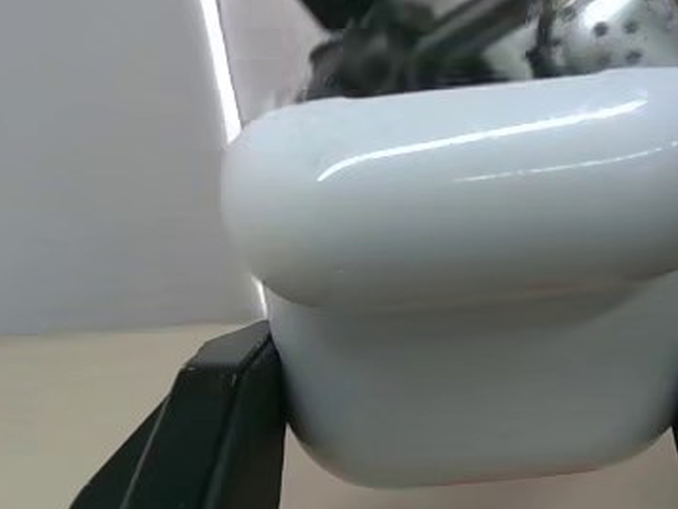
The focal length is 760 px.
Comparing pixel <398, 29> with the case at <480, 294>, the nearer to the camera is the case at <480, 294>.
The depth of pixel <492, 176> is 7 centimetres.
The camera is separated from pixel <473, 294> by 8 centimetres.
